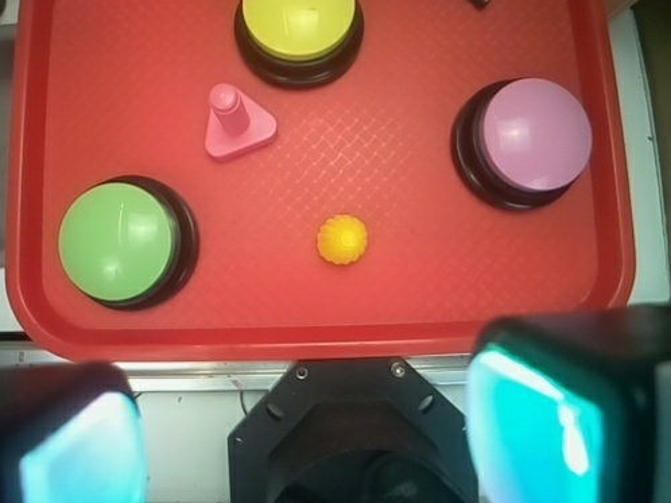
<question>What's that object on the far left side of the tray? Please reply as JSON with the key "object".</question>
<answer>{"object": "green-topped round button with a black base"}</answer>
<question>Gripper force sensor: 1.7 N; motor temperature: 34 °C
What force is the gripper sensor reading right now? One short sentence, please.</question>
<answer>The gripper force sensor reads 1.7 N.</answer>
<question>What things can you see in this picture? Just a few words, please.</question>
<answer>Tray, round buttons, pink triangular piece, small ridged object, gripper</answer>
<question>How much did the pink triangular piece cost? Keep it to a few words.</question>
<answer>Can't tell from a photo</answer>
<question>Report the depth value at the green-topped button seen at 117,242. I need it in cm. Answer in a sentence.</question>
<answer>In this image, the depth of the green-topped button seen at 117,242 is roughly 24.7 centimetres.</answer>
